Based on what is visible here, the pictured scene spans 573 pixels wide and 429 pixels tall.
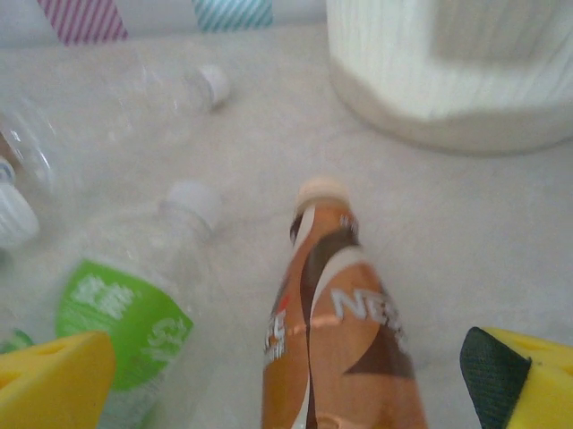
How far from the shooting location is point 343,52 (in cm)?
25.0

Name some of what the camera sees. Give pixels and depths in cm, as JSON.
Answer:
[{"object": "ungripped brown bottle", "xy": [336, 340], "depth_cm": 11.9}]

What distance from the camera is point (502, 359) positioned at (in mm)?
78

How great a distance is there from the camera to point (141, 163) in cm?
27.3

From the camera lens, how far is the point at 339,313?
0.127m

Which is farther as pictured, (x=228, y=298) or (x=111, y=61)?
(x=111, y=61)

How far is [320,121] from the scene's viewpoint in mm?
283

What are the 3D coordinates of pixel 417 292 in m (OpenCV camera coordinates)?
(0.073, 0.041, 0.188)

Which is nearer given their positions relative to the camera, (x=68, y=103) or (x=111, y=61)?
(x=68, y=103)

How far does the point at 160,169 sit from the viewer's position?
267 millimetres

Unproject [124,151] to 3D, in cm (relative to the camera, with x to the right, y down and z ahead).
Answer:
(-12.7, -5.2, 28.4)

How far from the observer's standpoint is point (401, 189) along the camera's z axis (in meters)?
0.232

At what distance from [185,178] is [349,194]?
4.69 inches

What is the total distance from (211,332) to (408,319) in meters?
0.103

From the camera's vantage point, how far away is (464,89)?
0.205 meters

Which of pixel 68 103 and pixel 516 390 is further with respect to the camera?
pixel 68 103

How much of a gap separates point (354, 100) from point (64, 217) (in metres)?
0.230

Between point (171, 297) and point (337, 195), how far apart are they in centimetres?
10.1
